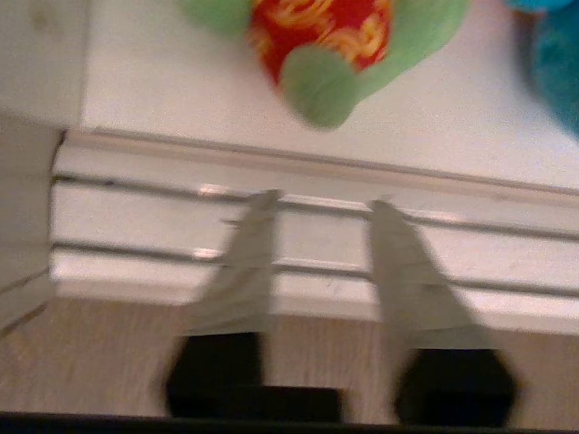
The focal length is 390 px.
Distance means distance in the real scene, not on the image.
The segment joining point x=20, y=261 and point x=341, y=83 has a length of 7.7 inches.
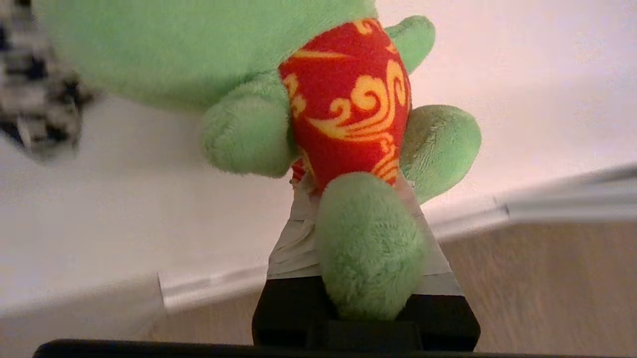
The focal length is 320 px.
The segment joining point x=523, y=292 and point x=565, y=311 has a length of 5.7 inches.
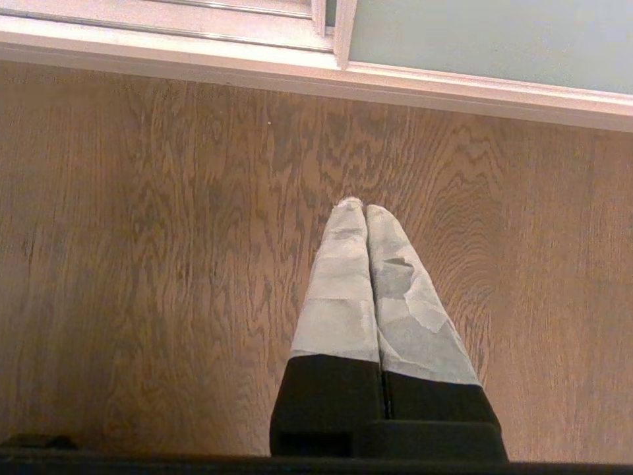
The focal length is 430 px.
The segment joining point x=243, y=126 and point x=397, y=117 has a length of 8.8 inches.
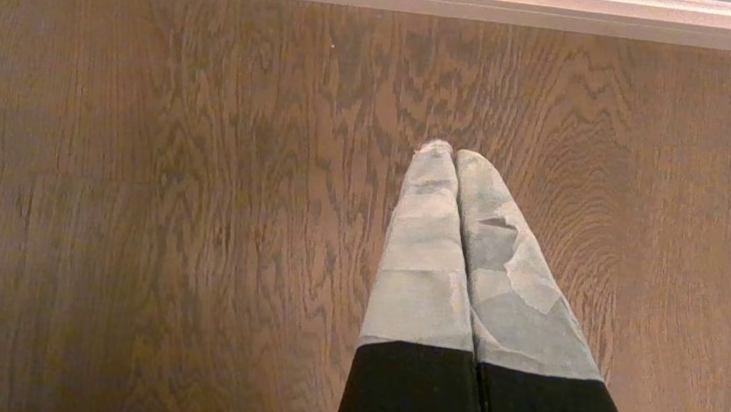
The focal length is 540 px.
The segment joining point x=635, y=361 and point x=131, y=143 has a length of 24.3 inches.
